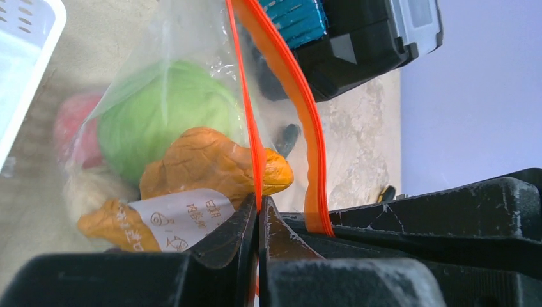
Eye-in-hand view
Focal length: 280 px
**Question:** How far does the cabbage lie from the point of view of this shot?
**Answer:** 17.6 cm

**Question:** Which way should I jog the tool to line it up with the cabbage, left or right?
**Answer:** left

